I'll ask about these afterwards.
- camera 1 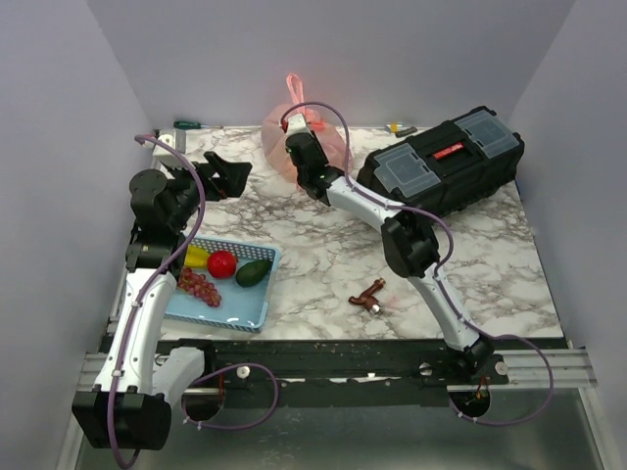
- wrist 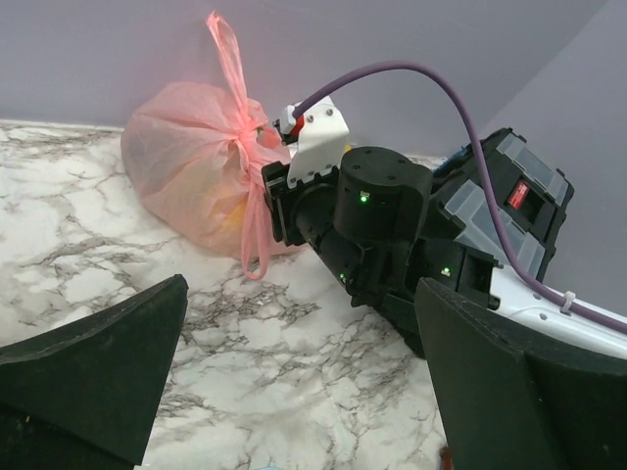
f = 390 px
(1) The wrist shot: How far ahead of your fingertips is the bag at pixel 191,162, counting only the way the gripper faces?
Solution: Around 11.6 inches
